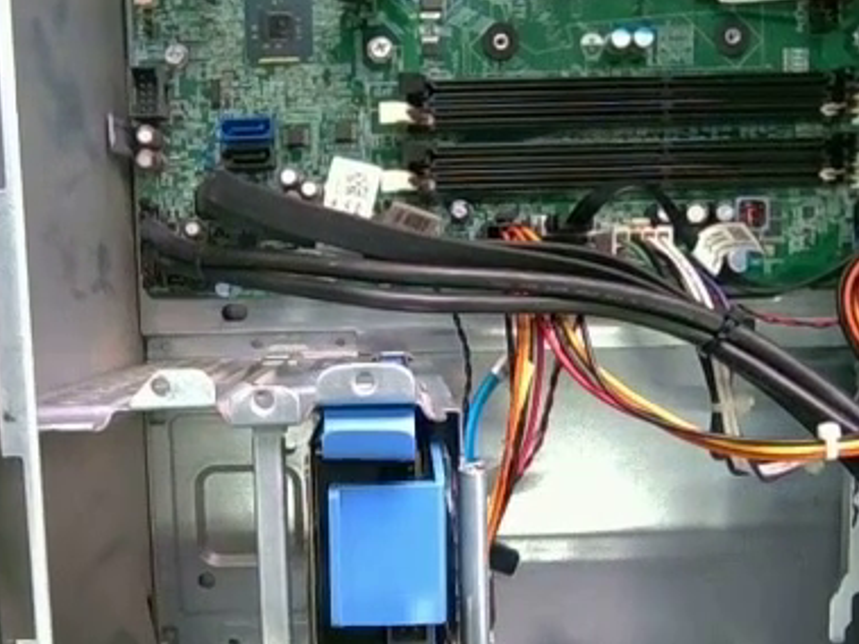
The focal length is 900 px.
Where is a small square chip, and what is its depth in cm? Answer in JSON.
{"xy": [275, 17], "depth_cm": 28.9}
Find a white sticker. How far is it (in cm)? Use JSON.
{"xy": [350, 191], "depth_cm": 22.7}
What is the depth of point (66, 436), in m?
0.234
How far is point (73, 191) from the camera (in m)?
0.248
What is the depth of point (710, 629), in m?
0.327
